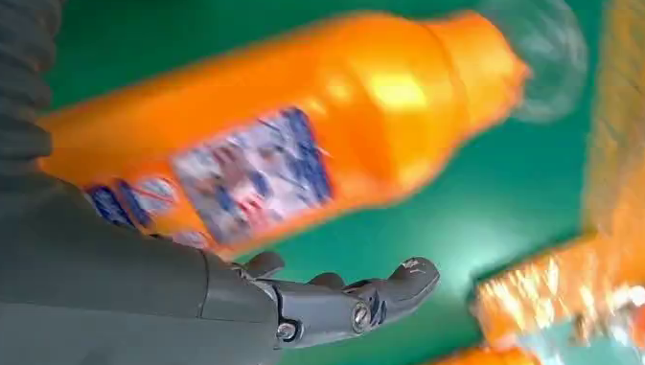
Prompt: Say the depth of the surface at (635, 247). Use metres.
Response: I'd estimate 0.346 m.

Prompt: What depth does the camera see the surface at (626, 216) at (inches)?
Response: I'd say 12.7 in.

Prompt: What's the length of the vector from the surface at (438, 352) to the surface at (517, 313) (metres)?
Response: Around 0.081 m, point to point.

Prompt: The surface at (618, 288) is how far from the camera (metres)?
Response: 0.378 m from the camera.

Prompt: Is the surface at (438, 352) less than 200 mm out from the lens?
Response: nope

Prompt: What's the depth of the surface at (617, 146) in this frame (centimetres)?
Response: About 28.4 cm.

